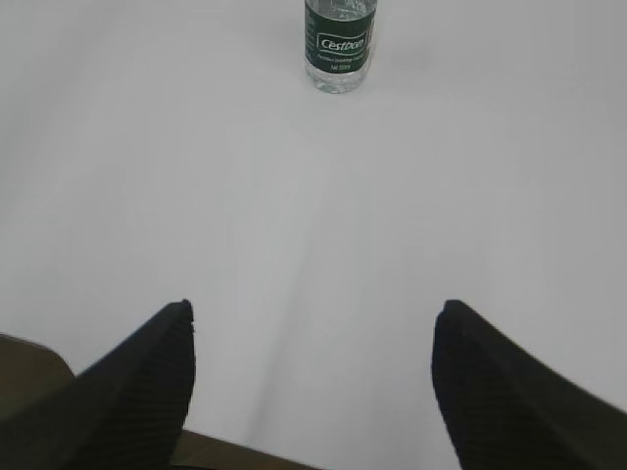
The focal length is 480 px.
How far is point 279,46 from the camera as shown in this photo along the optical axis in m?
0.484

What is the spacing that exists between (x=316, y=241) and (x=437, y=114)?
0.173 m

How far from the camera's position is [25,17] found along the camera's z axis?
497mm

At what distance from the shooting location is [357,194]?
0.395 metres

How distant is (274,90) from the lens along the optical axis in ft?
1.488

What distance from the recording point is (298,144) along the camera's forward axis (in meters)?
0.421

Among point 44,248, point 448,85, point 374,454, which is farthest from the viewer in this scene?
point 448,85

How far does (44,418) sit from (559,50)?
54.2 centimetres

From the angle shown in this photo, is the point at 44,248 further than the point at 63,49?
No

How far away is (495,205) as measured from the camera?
0.391 m

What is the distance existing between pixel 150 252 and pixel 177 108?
146mm

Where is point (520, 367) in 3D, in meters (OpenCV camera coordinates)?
(0.036, 0.027, 0.086)

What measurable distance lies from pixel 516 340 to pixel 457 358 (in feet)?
0.855

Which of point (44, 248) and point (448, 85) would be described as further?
point (448, 85)

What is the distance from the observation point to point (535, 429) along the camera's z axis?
0.073 meters

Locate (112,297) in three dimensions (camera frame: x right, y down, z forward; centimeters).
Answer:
(-14.5, 5.7, 34.6)

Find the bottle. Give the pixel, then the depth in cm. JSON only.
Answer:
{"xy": [339, 46], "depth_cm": 40.3}

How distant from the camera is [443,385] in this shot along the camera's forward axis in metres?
0.111
